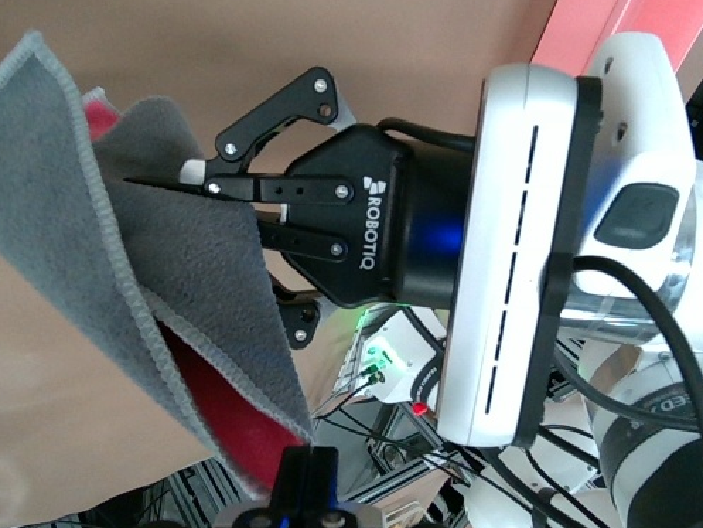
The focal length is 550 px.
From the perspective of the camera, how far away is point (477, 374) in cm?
21.4

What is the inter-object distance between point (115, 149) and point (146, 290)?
3.80 inches

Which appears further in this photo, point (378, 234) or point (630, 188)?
point (378, 234)

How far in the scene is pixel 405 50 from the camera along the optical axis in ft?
2.14

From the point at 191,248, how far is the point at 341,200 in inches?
2.56

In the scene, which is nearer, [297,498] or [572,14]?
[297,498]

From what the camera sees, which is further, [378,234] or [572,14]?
[572,14]

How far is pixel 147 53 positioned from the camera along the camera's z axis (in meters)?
0.47

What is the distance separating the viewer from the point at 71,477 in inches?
29.27

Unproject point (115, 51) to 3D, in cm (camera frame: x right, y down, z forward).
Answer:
(-19.9, -17.9, 45.8)

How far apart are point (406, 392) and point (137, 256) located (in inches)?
33.18

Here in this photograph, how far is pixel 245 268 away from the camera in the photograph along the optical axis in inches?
8.57

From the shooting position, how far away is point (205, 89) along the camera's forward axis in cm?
52.8

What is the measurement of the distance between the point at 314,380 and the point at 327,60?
1.942 feet

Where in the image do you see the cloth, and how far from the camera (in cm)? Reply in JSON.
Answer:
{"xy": [58, 207], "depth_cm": 19.7}

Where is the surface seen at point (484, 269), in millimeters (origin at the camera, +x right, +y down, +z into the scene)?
(49, 2, 202)

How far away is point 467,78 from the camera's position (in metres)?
0.75

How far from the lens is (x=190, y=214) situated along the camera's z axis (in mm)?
231
